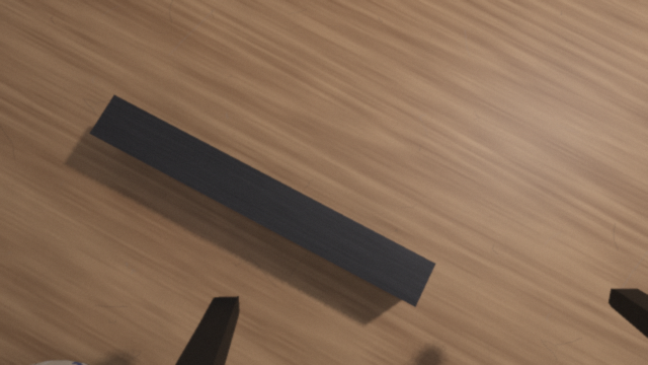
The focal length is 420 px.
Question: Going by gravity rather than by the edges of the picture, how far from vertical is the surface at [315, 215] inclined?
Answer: About 90 degrees

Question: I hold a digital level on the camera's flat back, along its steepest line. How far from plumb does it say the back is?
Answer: About 81 degrees

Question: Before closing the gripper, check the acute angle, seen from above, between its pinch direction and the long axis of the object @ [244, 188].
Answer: About 29 degrees

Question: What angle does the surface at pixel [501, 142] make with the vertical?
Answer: About 90 degrees

